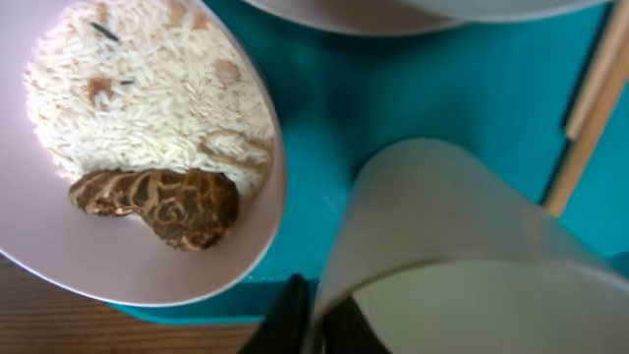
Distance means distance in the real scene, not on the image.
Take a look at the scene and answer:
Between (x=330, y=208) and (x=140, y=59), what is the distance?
3.87 inches

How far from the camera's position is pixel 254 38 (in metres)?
0.122

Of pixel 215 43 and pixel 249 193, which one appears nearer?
pixel 215 43

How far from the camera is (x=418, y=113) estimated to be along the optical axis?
130 mm

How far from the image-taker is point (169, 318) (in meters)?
0.173

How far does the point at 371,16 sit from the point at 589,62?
3.37 inches

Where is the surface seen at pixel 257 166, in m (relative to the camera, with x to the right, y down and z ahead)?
(-0.023, -0.005, 0.130)

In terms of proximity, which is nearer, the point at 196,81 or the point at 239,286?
the point at 196,81

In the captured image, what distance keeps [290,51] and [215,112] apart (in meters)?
0.037

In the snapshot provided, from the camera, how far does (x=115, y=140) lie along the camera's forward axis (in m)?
0.125

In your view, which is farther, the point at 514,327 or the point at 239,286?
the point at 239,286

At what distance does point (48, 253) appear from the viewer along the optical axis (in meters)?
0.123

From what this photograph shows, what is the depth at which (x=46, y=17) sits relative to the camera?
10.7 cm

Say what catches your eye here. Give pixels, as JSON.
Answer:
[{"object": "white cup", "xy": [443, 226]}]

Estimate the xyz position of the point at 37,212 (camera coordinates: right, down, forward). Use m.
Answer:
(-0.111, 0.014, 0.126)

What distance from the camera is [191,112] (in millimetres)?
118

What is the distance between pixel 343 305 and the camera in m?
0.072

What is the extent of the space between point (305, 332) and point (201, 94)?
3.47 inches
